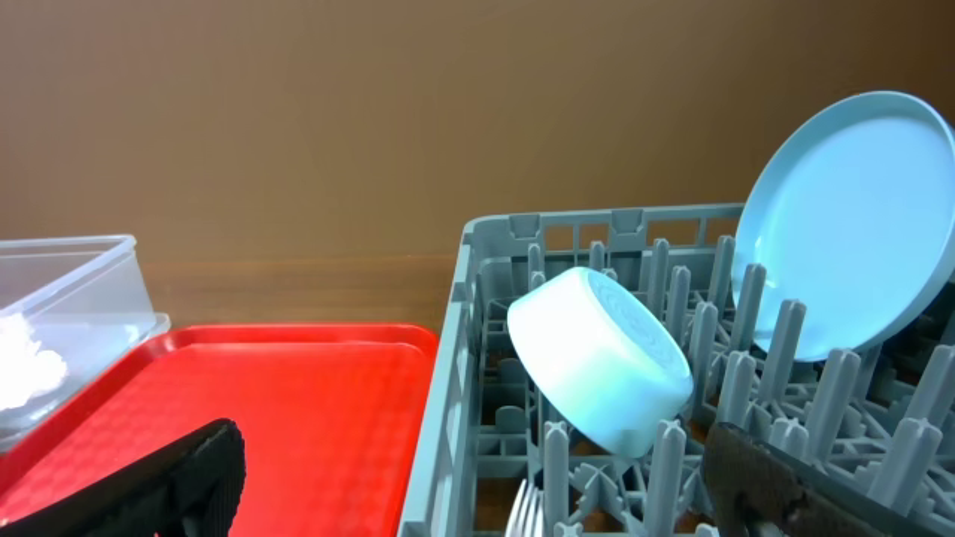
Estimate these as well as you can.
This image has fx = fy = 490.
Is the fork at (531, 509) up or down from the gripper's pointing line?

Down

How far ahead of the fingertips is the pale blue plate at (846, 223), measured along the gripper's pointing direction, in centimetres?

26.2 centimetres

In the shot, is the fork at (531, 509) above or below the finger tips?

Below

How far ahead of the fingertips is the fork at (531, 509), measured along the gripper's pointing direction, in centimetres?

10.0 centimetres

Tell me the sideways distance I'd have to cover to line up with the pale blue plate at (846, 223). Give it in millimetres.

Right by 271 millimetres

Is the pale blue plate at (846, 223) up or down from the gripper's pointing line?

Down

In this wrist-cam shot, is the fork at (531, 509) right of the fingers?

Yes

